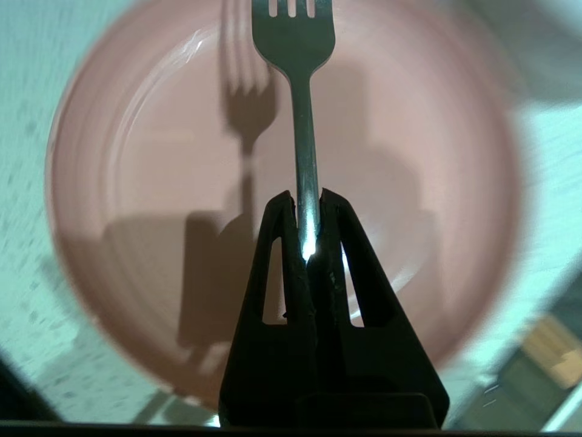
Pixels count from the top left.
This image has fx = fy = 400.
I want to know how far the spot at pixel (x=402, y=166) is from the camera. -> 0.190 m
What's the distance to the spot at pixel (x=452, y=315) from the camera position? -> 0.191 m
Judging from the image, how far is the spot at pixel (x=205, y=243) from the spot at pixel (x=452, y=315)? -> 0.120 m
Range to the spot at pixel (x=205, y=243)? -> 0.179 m
